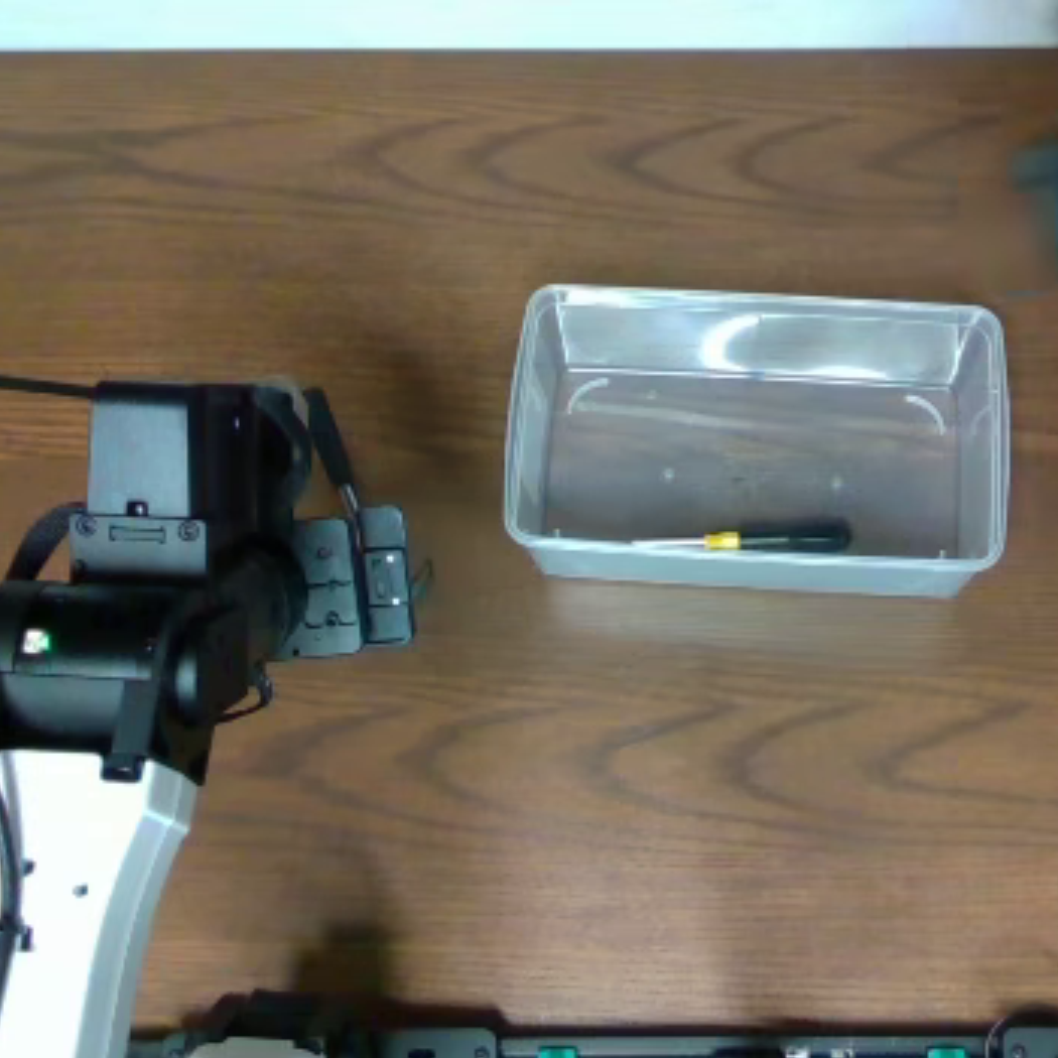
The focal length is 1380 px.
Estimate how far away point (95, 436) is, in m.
0.50
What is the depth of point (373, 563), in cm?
65.0
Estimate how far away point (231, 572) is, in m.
0.55
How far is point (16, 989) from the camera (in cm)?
41.2
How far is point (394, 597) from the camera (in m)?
0.65
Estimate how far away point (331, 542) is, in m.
0.63
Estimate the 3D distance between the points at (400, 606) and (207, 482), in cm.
15.1
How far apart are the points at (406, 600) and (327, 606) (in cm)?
3.8
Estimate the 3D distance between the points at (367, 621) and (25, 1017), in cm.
26.9
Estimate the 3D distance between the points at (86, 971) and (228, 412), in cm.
20.7
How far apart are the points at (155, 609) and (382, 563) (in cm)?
19.6
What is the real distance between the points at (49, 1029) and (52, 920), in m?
0.03
